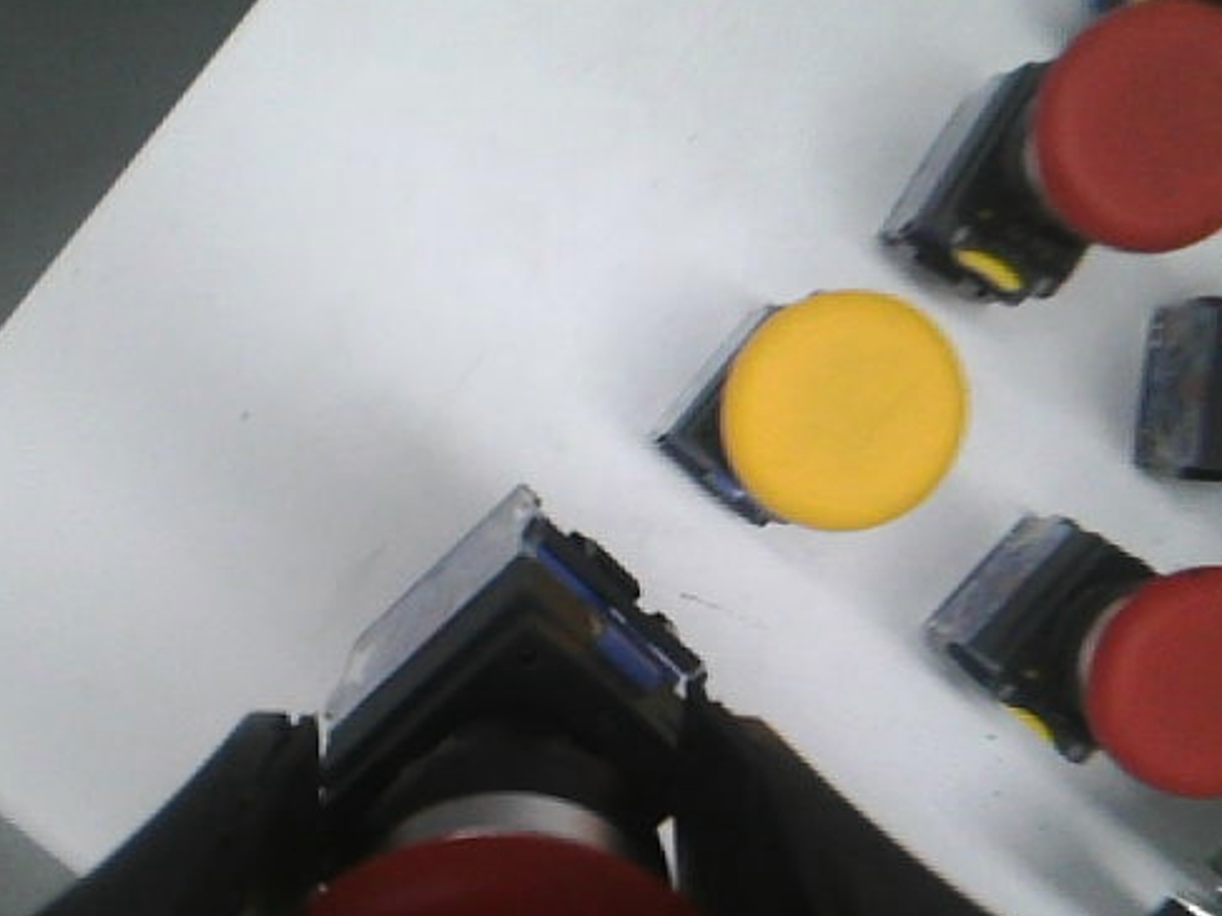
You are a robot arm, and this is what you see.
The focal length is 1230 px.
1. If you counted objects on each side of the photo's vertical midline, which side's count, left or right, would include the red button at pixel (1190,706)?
Right.
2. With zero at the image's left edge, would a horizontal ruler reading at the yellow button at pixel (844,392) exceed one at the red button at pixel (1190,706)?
No.
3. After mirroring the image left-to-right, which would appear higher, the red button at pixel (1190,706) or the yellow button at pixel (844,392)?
The yellow button.
